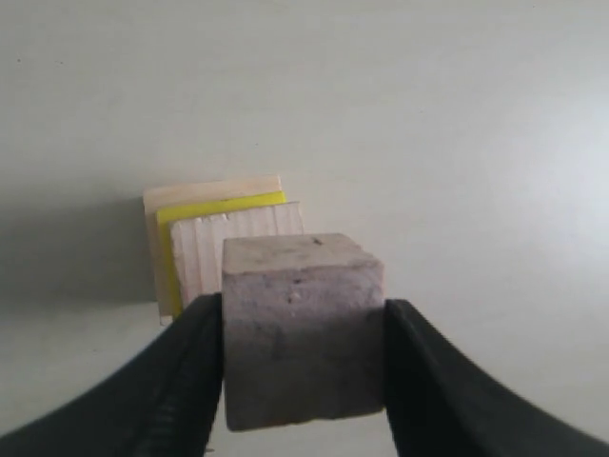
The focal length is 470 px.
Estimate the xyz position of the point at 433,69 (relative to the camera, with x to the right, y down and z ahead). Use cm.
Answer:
(11.2, -11.7, 40.2)

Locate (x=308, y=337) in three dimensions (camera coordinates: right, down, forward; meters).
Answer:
(0.001, 0.030, 0.107)

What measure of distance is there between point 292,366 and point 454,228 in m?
0.330

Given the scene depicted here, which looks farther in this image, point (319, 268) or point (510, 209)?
point (510, 209)

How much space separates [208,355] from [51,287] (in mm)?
267

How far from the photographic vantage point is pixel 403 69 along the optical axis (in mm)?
395

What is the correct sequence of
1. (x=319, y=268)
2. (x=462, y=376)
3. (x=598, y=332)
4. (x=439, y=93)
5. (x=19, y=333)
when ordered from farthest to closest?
(x=598, y=332)
(x=439, y=93)
(x=19, y=333)
(x=319, y=268)
(x=462, y=376)

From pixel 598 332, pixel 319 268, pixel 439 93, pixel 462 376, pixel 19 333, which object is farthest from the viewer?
pixel 598 332

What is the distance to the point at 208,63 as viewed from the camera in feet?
1.142

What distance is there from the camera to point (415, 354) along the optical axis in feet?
0.295

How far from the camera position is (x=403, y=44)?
0.394 meters

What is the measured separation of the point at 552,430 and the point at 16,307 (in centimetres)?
33.4

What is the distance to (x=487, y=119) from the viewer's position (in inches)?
16.44

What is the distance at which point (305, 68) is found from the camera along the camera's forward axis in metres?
0.370

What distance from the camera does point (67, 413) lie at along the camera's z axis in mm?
67

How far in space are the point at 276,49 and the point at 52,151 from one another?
17.6cm

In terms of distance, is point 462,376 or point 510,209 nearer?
point 462,376

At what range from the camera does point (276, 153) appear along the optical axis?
363 mm

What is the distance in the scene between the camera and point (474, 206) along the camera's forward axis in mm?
414

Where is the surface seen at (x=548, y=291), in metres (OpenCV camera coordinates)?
(0.227, 0.078, 0.436)

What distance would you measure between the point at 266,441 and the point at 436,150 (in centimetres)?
27.1

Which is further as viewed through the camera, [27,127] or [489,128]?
[489,128]

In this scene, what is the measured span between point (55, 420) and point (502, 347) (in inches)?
16.78
